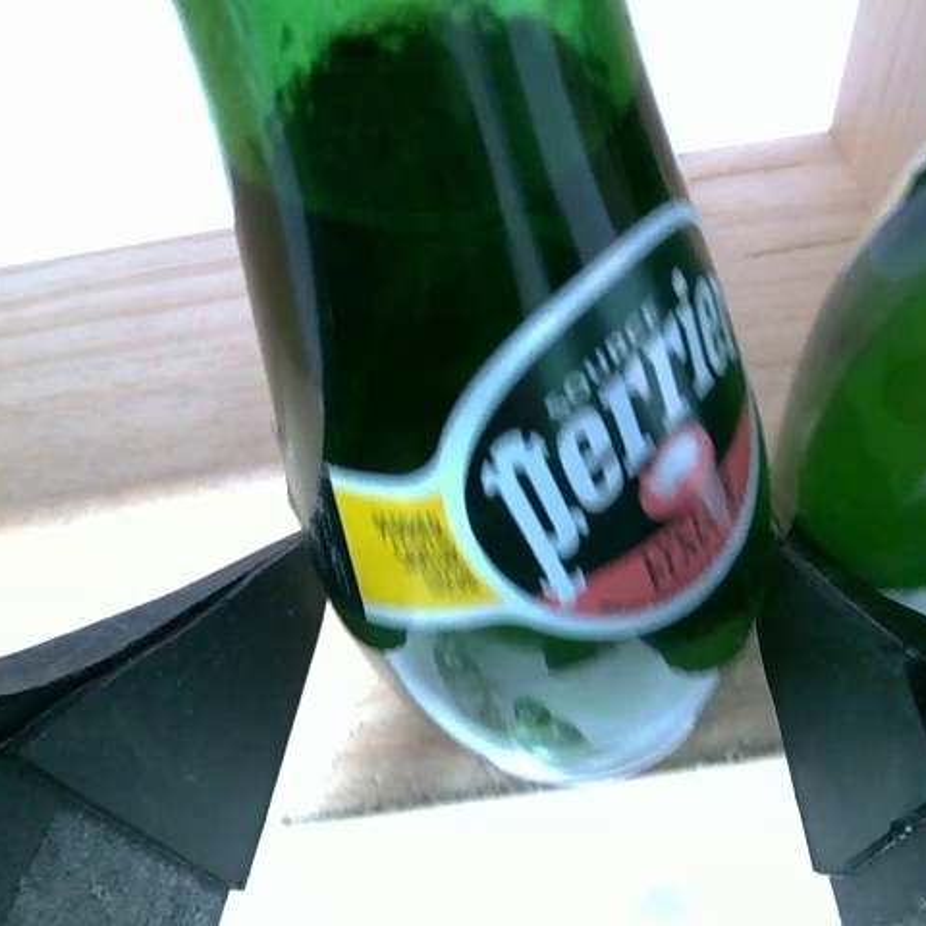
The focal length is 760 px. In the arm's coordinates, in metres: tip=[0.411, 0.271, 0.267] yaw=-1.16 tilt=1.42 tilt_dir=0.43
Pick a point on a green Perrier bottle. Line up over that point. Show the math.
Green Perrier bottle: pixel (510, 290)
Going straight down, the gripper lands at: (536, 553)
Gap right in the image ~ 0.009 m, ignoring height (the point only appears left of the landing spot because of the viewpoint)
Gap up in the image ~ -0.002 m
Image right, in the arm's axes = (cos(yaw), sin(yaw)) = (cos(-1.16), sin(-1.16)) = (0.399, -0.917)
Image up, in the arm's axes = (-sin(yaw), cos(yaw)) = (0.917, 0.399)
Move = gap right * image right + gap up * image up = 0.009 * (0.399, -0.917) + (-0.002) * (0.917, 0.399) = (0.002, -0.009) m
Target = tip + move = (0.411, 0.271) + (0.002, -0.009) = (0.413, 0.262) m
Length of the move = sqrt(0.002**2 + (-0.009)**2) = 0.009 m
Lined up before the move (within 0.02 m)? 0.009 < 0.02, so yes
